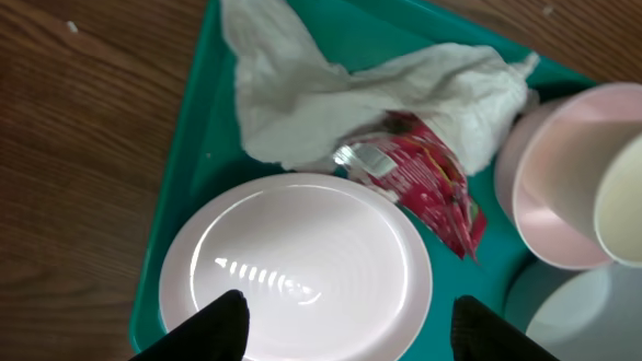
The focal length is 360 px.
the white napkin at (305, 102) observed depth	19.7 cm.
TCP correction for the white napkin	Left 2.6 cm / up 2.6 cm.
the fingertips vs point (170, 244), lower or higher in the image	Lower.
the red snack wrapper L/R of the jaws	Right.
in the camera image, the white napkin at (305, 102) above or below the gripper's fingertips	Above.
